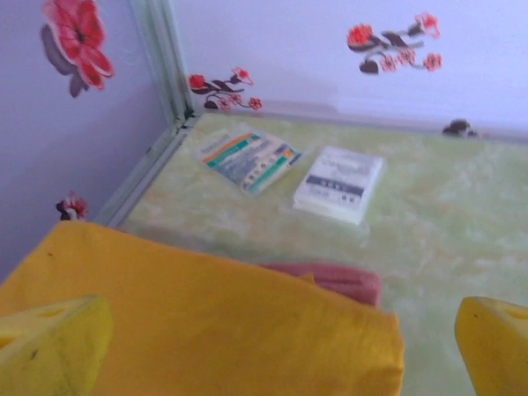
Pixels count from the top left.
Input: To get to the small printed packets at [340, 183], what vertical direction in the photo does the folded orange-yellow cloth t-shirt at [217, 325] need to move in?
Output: up
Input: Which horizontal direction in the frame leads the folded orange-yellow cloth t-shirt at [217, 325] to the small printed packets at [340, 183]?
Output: right
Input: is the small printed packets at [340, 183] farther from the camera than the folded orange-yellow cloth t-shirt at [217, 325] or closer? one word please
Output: farther
